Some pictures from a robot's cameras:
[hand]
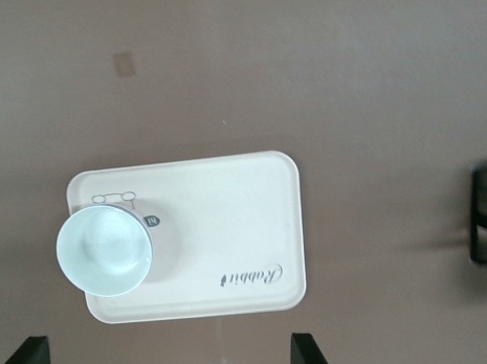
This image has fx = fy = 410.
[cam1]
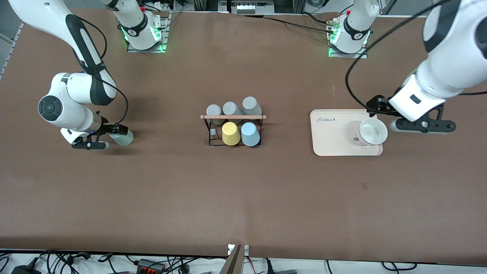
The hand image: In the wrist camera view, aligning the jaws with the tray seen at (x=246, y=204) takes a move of 3 inches right and 0 inches up.
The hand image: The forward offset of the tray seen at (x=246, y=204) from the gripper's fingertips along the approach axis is 15 inches.
